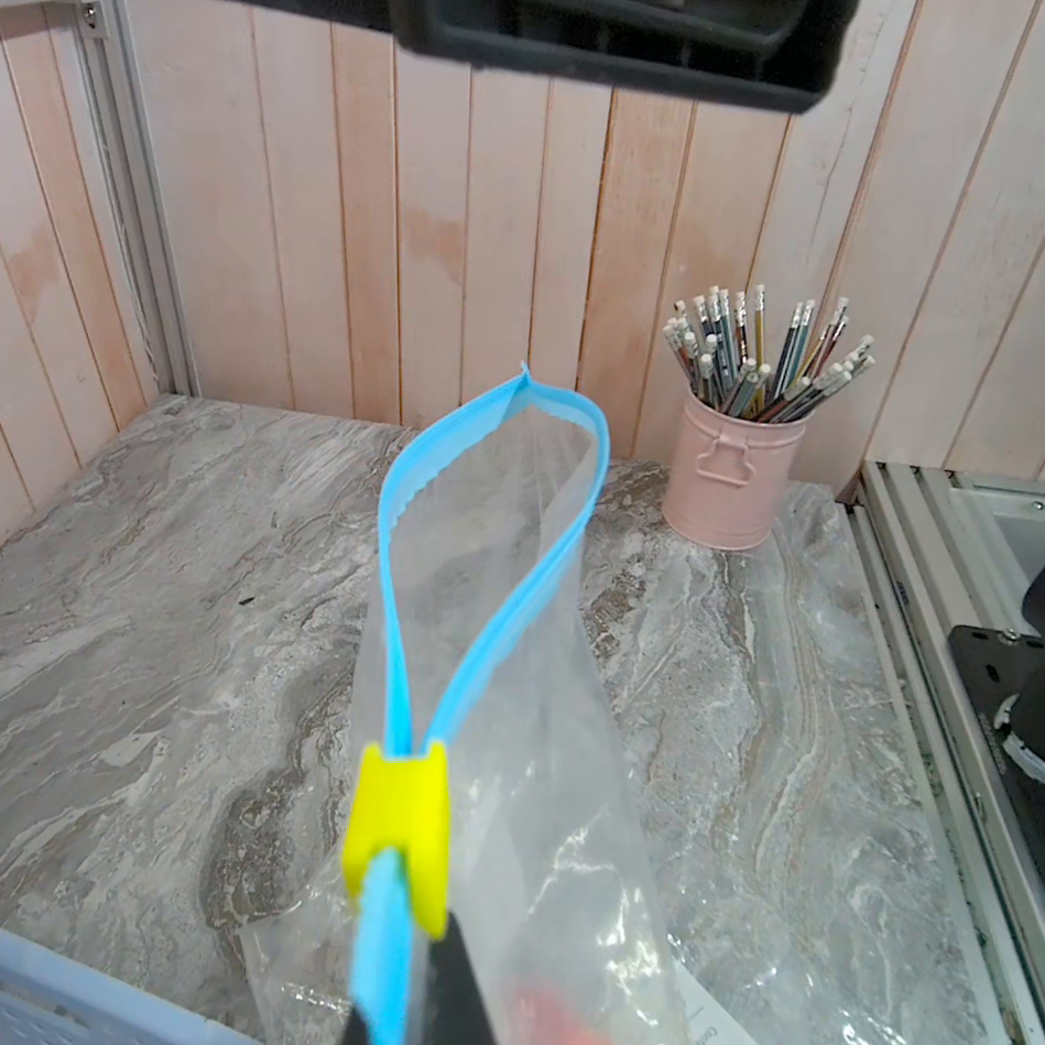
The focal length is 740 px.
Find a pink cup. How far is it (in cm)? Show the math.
Position in the image: (732, 461)
Opposite edges: (712, 547), (742, 421)
Size in pixels = sqrt((742 - 712)^2 + (547 - 421)^2) = 130 px
Physical size ≈ 10.4 cm
Depth = focal length * physical size / size in pixels = 740 * 10.4 / 130 = 59.2 cm
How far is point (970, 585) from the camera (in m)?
0.575
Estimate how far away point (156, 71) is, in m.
0.658
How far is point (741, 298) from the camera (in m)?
0.597
